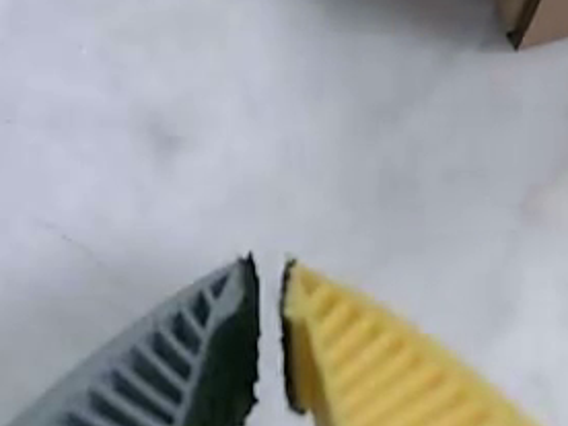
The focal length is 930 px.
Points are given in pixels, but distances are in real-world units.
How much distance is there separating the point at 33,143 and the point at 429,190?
79mm

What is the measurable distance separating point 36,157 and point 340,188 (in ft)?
0.20

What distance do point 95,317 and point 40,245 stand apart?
18 millimetres

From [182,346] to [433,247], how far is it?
7.1 centimetres

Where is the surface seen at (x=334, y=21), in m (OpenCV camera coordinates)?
(0.010, -0.038, 0.183)

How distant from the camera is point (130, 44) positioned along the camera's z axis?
0.616ft

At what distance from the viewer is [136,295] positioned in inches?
7.21

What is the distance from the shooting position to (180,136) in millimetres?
184

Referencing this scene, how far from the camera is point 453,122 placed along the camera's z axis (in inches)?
6.96

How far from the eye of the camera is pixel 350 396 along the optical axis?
0.11 m

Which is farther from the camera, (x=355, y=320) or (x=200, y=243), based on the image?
(x=200, y=243)

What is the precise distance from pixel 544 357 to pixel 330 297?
0.194 feet

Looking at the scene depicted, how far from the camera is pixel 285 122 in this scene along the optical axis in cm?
18.1

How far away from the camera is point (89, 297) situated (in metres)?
0.18

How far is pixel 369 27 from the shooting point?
182mm

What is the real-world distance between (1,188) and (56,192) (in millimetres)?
11

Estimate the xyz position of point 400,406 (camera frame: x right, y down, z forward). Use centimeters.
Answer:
(1.3, 2.2, 10.7)

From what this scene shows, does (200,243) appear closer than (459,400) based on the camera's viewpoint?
No

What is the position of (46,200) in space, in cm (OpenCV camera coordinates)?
(-4.6, -0.3, 18.5)

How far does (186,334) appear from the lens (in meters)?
0.12

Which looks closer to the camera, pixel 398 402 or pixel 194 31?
pixel 398 402
